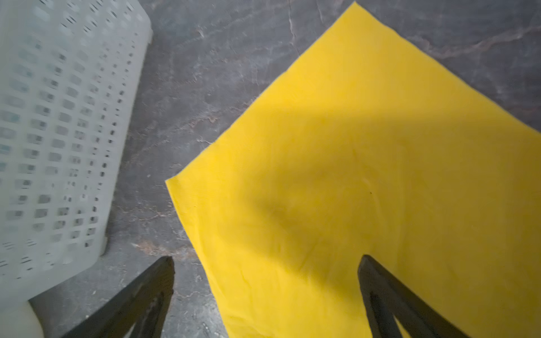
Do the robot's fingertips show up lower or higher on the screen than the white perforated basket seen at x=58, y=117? The robot's fingertips are lower in the picture.
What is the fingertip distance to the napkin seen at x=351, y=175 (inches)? 3 inches.
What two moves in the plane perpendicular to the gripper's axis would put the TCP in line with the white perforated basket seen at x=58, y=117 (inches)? Left by 7 inches, up by 2 inches.
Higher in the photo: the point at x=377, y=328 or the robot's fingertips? The robot's fingertips are higher in the photo.
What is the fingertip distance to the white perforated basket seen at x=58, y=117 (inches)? 8 inches.
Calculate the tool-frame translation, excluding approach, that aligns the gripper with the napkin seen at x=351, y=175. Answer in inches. Right by 2 inches, up by 1 inch.
